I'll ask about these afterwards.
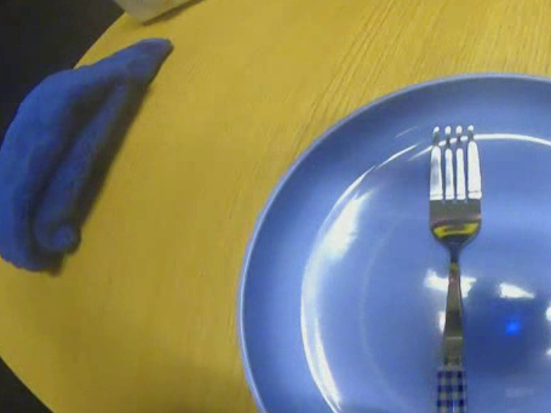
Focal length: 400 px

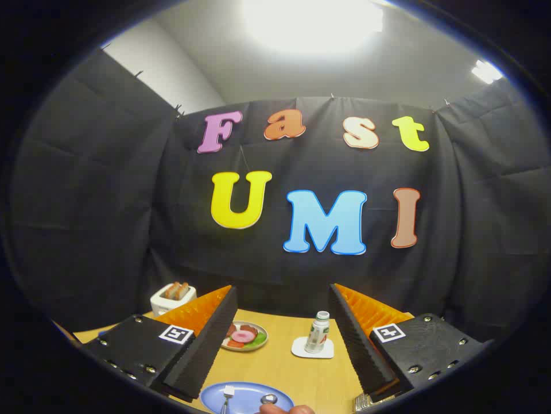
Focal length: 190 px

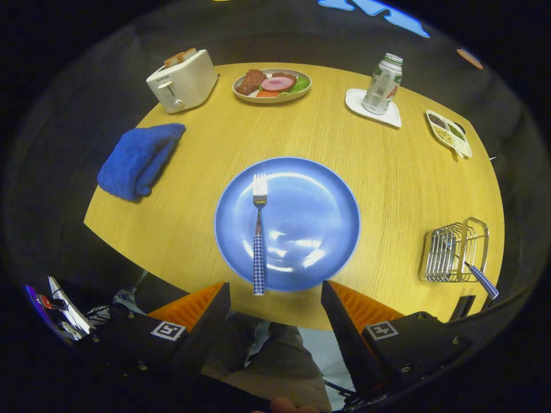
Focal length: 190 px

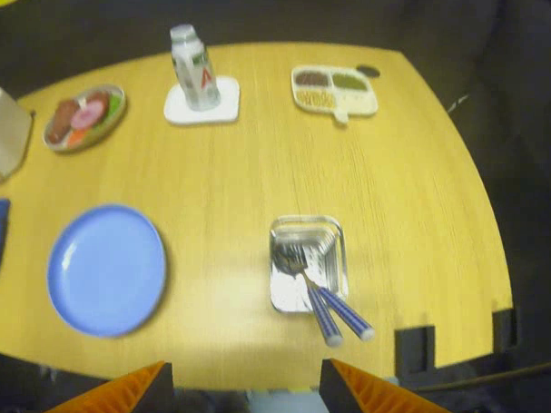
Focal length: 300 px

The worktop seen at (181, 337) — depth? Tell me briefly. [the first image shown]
Close to 8.4 inches.
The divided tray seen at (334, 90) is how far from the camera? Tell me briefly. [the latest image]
Around 20.4 inches.
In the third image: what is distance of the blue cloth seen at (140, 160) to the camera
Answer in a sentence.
I'd say 10.7 inches.
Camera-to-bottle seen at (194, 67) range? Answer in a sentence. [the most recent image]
I'd estimate 16.2 inches.
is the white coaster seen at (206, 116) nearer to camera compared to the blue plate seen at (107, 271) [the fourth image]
No.
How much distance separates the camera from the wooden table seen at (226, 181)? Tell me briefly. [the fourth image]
17.8 inches from the camera.
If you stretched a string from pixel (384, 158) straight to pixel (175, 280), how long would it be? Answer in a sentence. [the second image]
I'd say 50.6 inches.
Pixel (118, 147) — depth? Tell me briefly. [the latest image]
Maybe 19.4 inches.
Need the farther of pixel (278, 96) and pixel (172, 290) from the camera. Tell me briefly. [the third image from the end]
pixel (278, 96)
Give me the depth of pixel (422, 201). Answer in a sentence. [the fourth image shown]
The camera is 17.0 inches from pixel (422, 201).
